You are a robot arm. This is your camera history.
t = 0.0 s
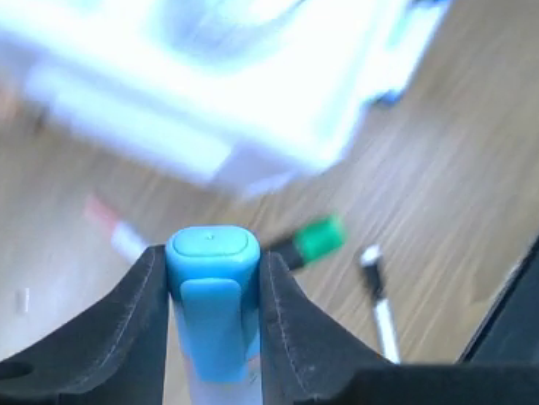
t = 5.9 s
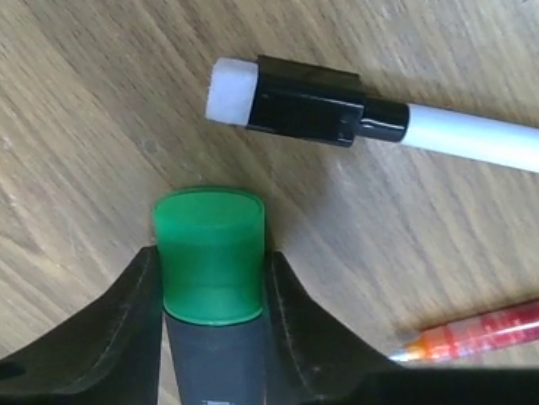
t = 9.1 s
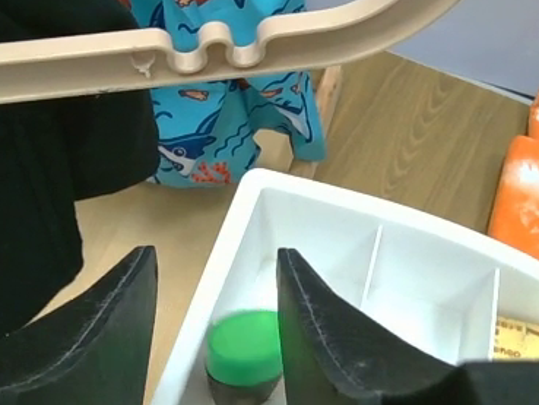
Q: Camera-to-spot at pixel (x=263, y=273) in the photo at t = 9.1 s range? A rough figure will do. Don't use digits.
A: Twenty-eight centimetres
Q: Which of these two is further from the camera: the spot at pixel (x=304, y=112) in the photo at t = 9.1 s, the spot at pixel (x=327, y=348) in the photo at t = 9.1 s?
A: The spot at pixel (x=304, y=112) in the photo at t = 9.1 s
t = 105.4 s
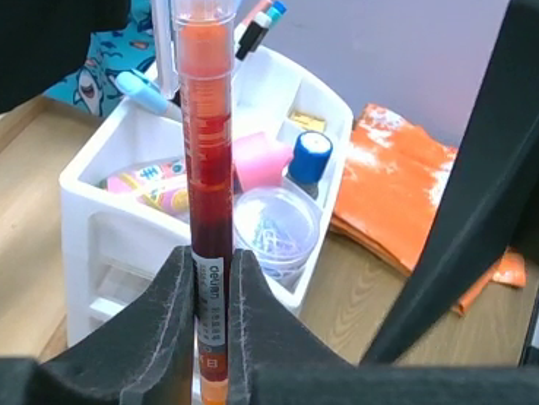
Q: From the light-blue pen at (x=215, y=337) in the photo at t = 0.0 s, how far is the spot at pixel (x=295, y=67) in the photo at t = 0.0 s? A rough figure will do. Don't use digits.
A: Thirteen centimetres
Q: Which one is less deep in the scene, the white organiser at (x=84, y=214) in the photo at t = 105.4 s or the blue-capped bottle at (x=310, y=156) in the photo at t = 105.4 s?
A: The white organiser
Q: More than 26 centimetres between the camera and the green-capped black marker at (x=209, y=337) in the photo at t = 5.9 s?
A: No
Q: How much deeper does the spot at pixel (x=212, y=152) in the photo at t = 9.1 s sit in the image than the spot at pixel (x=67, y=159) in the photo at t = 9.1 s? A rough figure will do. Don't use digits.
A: Twenty-six centimetres
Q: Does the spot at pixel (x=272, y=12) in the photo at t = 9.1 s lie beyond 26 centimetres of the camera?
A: Yes
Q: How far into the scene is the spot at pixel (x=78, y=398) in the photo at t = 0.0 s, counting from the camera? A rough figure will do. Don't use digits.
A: Six centimetres
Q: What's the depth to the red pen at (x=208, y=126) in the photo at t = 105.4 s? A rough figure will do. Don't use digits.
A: Eleven centimetres
